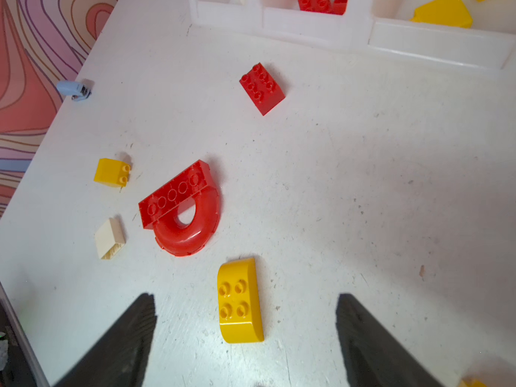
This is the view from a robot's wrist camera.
the yellow brick at (240,312) width: 0.04 metres.
depth reading for the yellow brick at (240,312): 0.21 metres.
